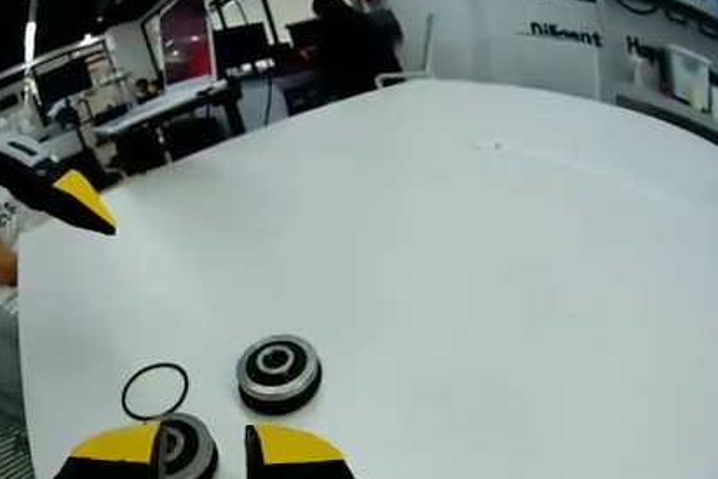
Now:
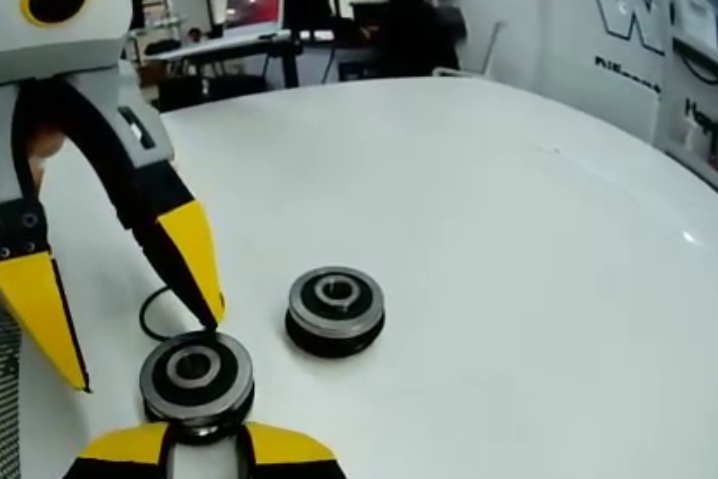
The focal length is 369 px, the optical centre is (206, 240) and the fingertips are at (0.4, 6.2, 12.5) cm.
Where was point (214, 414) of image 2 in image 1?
[185, 477]
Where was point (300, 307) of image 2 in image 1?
[246, 379]
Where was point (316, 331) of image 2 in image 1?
[263, 398]
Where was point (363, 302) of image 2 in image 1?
[299, 364]
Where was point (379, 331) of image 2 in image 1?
[319, 382]
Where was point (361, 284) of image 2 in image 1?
[296, 349]
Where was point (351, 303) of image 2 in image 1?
[289, 368]
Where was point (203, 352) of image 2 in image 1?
[170, 432]
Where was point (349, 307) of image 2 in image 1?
[288, 371]
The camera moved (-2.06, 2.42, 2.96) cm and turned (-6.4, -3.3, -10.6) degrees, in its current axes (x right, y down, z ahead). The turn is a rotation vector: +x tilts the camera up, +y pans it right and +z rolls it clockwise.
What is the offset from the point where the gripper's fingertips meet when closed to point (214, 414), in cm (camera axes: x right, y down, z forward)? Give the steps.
Same point in image 1: (185, 477)
Lens distortion: too large to triangulate
Estimated depth: about 11.1 cm
Right of the camera: about 0.3 cm
Down from the camera: about 5.7 cm
Offset = (right, down, depth) - fingertips = (0.3, 5.7, 11.1) - (0.4, 6.2, 12.5) = (-0.1, -0.5, -1.4) cm
Is that point where the fingertips would close? yes
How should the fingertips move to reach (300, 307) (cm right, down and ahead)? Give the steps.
Same point in image 1: (246, 379)
Lens distortion: small
Without the rotation = (246, 379) rotated by (6.4, 3.3, 10.6) degrees = (244, 341)
Parallax in x = 244 - 300 = -56 px
Pixels from centre = 244 - 206 = 38 px
Depth = (focal length * move right - pixels from centre * move ahead) / parallax = (369 * (-2.06) - 38 * 2.96) / (-56) = (-760.14 - 112.48) / (-56) = -872.62 / (-56) = 15.6 cm
Right of the camera: about 4.1 cm
Down from the camera: about 3.0 cm
Offset = (right, down, depth) - fingertips = (4.1, 3.0, 15.6) - (0.4, 6.2, 12.5) = (3.7, -3.2, 3.1) cm
Is that point where the fingertips would close? no
